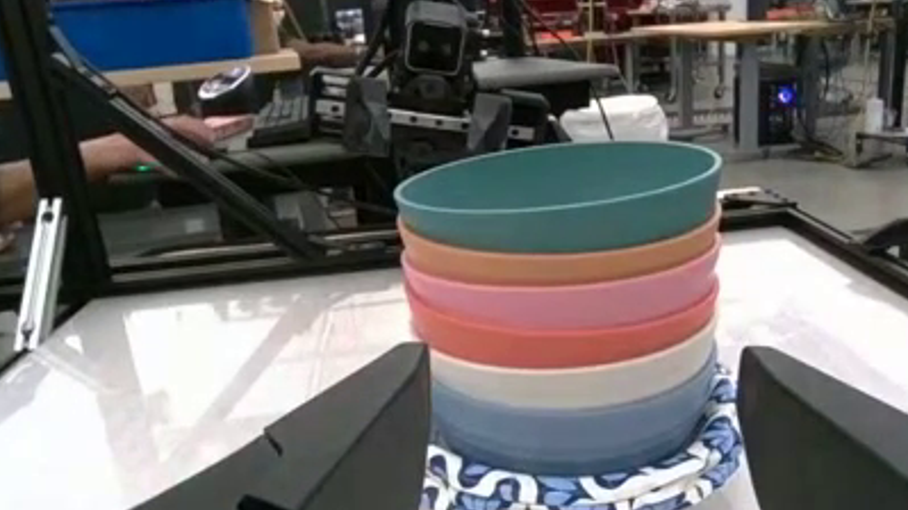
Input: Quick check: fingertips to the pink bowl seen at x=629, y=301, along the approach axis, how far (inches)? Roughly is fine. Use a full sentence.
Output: The approach-axis offset between the TCP and the pink bowl seen at x=629, y=301 is 6 inches.
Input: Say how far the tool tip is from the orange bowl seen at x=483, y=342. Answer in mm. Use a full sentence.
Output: The orange bowl seen at x=483, y=342 is located 185 millimetres from the end effector's fingertips.
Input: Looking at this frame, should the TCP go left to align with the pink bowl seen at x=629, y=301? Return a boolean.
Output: false
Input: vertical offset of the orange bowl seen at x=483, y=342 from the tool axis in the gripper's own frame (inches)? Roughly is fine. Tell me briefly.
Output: Go 3 inches down.
